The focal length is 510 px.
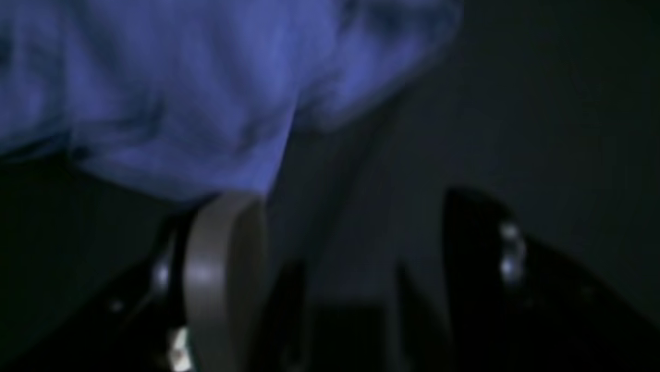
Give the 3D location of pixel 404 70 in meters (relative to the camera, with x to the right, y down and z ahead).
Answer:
(0.039, -0.060, 0.272)

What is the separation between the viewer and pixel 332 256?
0.232 metres

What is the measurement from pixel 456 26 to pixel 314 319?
177 millimetres

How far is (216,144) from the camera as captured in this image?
0.808ft

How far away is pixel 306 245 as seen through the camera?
0.764 ft

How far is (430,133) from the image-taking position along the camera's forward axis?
0.850 ft

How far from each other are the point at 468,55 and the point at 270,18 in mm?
107

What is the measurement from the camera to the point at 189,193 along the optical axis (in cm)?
23.6

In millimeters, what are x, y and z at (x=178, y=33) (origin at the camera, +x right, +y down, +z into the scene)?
(-74, -74, 259)

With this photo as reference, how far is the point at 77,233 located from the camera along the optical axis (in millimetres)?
224

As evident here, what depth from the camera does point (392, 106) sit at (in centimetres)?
26.3

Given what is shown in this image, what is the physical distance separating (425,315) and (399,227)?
0.140 ft

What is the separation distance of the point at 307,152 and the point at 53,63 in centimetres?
12.7

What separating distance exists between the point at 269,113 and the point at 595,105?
6.88 inches

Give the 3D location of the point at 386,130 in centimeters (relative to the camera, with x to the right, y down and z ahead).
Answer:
(2.9, -2.8, 25.9)

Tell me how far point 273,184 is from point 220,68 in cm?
6.4

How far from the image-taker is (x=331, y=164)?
249 millimetres

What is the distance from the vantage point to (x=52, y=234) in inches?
8.79
